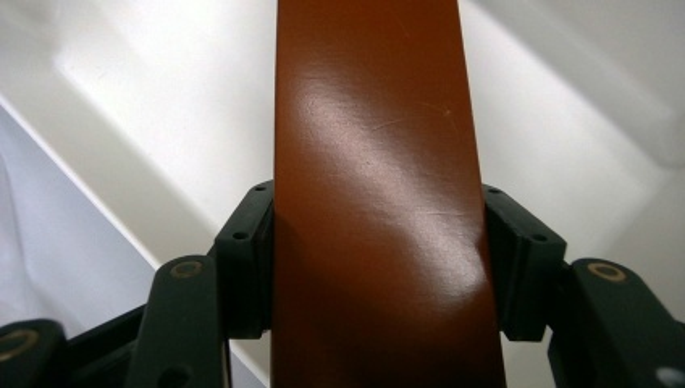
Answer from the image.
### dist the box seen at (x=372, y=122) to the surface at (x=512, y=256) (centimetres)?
4.5 cm

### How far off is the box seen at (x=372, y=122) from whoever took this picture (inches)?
3.5 in

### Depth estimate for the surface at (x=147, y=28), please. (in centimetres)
16.7 cm

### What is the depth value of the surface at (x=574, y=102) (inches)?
6.2 in

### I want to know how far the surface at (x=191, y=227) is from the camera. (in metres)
0.157 m

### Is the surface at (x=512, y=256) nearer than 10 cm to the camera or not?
yes

